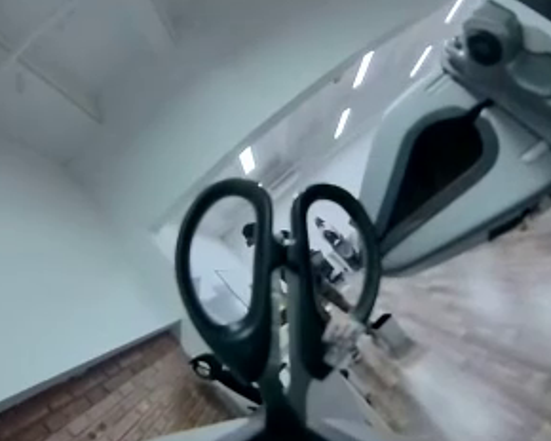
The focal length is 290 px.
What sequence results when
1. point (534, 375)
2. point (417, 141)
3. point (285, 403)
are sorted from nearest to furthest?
1. point (285, 403)
2. point (417, 141)
3. point (534, 375)

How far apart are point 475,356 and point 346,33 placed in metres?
2.759

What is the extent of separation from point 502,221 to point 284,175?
6.159m

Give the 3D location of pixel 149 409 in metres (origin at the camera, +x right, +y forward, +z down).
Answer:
(-0.619, 1.111, 0.886)

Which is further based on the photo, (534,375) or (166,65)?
(166,65)

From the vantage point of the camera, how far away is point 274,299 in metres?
0.094

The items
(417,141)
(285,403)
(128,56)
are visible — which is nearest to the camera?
(285,403)

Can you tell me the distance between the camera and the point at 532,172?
9.8 cm

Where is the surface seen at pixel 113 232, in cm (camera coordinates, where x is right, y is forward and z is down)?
(-128.1, 209.8, 6.0)

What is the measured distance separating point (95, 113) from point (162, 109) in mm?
595

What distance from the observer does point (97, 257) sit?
1.604 metres

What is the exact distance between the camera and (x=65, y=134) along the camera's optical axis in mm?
2074

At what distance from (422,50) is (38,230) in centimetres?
601.2

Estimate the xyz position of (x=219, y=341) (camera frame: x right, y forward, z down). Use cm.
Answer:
(-1.9, 9.0, 4.1)

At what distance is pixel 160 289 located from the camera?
6.554ft

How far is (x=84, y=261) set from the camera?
143.9cm

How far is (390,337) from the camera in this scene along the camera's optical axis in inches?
91.05

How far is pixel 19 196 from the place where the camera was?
1.301m

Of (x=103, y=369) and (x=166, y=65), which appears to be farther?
(x=166, y=65)

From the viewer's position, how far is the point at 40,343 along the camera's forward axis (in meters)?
0.778

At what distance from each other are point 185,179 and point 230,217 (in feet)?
12.049

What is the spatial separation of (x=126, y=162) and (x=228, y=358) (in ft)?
8.399

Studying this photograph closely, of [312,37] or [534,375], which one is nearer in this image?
[534,375]
